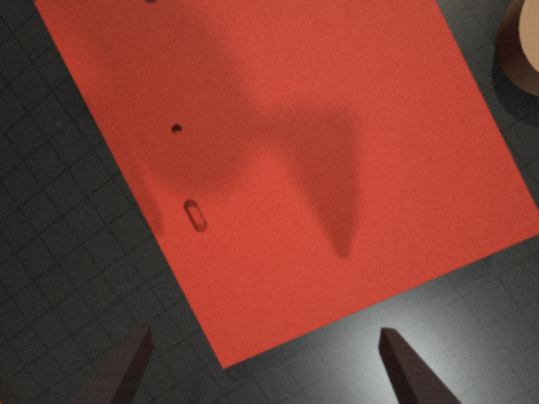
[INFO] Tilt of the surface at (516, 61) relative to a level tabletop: 90 degrees
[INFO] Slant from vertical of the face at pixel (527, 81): 0 degrees
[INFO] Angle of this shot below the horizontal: 81 degrees
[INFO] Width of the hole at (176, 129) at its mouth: 0.2 inches
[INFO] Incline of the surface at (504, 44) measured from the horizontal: 90 degrees
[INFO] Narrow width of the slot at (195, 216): 0.3 inches
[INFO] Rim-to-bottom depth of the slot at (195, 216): 0.2 inches
